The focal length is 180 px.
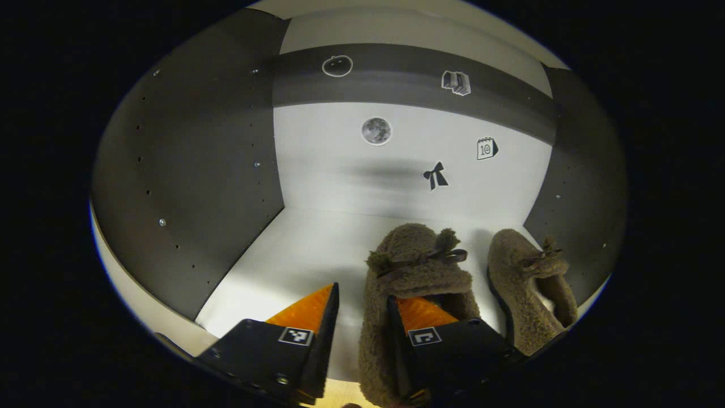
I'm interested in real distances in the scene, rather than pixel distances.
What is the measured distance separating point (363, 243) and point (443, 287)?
15.4 centimetres

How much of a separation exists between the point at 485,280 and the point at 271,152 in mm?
383

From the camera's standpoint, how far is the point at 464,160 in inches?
9.52

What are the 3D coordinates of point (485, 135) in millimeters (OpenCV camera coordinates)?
(192, -125, 211)

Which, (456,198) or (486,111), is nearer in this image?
(486,111)

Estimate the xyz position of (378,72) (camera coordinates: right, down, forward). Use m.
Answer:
(0.024, -0.206, 0.179)

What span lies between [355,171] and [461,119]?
188 millimetres

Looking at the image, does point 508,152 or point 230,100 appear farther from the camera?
point 508,152

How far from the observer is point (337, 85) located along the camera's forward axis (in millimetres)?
196

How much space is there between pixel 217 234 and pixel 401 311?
0.216 m

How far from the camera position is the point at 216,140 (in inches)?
5.69

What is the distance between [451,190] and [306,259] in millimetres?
254

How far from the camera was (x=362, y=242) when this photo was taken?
0.822 ft

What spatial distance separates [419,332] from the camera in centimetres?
6.4

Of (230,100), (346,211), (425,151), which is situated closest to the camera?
(230,100)

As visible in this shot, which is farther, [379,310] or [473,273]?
[473,273]

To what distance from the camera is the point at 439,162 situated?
9.85 inches

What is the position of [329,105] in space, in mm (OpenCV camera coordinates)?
(-45, -161, 216)

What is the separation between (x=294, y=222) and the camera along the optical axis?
281 millimetres

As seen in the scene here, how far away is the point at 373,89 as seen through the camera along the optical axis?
197 millimetres

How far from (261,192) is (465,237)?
1.126 ft

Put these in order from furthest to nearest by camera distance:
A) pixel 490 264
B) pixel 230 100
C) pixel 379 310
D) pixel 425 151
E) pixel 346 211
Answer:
pixel 346 211 → pixel 425 151 → pixel 490 264 → pixel 230 100 → pixel 379 310

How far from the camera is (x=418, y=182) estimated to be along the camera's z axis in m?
0.275
